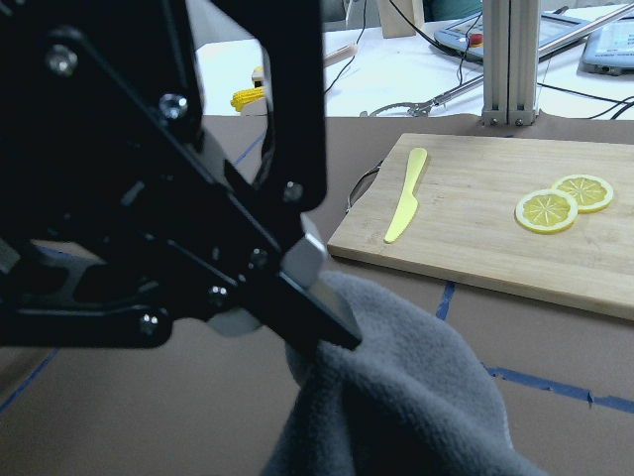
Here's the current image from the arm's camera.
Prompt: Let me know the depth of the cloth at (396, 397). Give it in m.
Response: 0.134 m

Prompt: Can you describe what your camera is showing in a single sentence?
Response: A black gripper is holding a bunched grey cloth above a brown table marked with blue tape, with a wooden board behind it.

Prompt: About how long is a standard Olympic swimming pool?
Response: 50 metres

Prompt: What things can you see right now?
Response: I see a black gripper, a grey cloth, a wooden board, a yellow knife, two lemon slices, blue tape, a metal post and some cables.

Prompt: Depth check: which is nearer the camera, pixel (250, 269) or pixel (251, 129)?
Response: pixel (250, 269)

